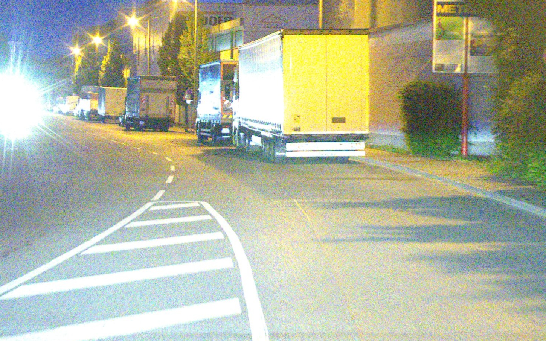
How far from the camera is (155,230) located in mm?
16794

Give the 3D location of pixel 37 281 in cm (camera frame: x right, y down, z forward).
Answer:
(-215, 101, 1180)

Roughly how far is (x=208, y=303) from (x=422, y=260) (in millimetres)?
3773

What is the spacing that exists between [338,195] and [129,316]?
554 inches

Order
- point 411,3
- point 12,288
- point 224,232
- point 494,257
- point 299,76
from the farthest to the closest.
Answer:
point 411,3 → point 299,76 → point 224,232 → point 494,257 → point 12,288

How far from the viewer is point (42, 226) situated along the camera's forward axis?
17481 millimetres

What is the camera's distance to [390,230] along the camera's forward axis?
1713 cm

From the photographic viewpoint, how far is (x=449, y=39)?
123 ft

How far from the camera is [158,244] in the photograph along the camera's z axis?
49.9 feet

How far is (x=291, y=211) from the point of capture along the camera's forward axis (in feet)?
66.2

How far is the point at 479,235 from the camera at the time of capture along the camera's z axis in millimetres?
16564

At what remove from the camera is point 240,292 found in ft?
36.8

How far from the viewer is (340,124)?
37.8m

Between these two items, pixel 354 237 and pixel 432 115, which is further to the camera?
pixel 432 115

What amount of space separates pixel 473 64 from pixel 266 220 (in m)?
20.2

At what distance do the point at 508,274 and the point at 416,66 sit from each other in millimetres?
33331

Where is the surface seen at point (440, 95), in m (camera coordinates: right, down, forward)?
(5.20, -2.31, 40.08)

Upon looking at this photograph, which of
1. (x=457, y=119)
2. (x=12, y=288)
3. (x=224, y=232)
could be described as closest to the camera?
(x=12, y=288)

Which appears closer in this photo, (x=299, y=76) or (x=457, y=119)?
(x=299, y=76)

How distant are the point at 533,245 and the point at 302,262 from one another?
135 inches

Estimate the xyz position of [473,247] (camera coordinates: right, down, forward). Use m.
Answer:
(2.35, 0.90, 15.11)

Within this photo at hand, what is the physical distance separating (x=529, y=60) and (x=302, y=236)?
10.6 m

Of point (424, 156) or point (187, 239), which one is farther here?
point (424, 156)
